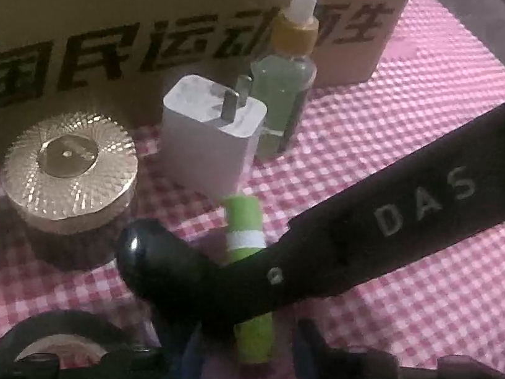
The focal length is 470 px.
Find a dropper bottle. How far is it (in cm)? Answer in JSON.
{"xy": [284, 73], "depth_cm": 20.5}
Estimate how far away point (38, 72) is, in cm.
17.6
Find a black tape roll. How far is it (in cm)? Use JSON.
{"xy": [71, 324], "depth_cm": 16.1}
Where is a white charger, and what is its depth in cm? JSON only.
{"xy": [212, 123], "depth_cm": 18.9}
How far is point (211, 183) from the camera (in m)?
0.215
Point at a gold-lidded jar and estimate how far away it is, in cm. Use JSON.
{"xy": [71, 171], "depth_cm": 16.5}
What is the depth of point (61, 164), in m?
0.166
